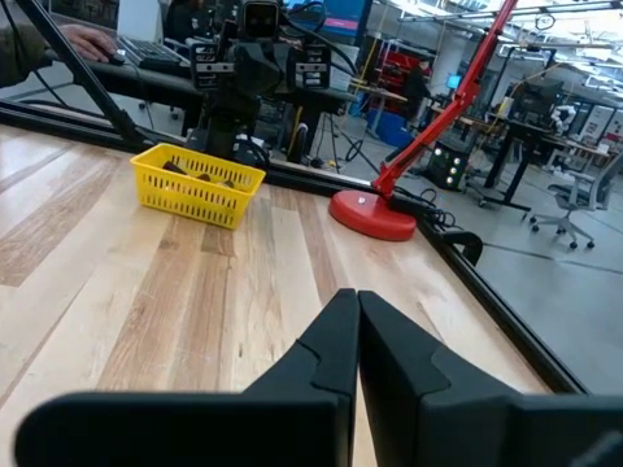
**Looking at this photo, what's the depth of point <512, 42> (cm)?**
458.3

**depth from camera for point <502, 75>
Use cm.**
458.9

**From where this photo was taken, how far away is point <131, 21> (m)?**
4.250

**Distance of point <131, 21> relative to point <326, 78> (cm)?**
453.8

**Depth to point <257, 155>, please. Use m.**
0.772

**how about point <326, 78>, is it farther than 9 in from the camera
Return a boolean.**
true

